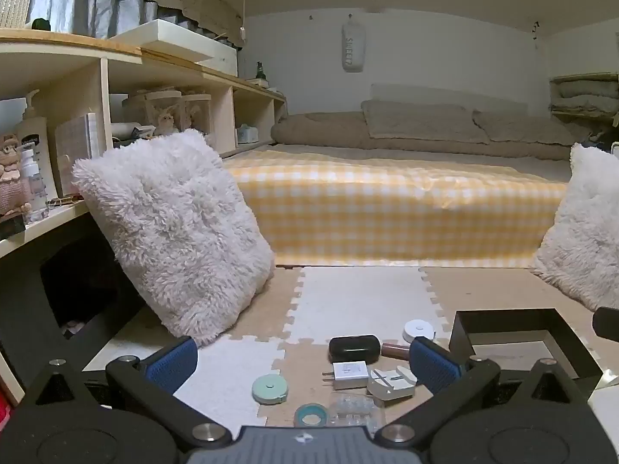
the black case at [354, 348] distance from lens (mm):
459
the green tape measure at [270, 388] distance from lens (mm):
408
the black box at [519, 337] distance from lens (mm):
442
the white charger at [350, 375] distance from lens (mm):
412
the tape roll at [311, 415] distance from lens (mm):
376
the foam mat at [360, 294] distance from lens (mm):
653
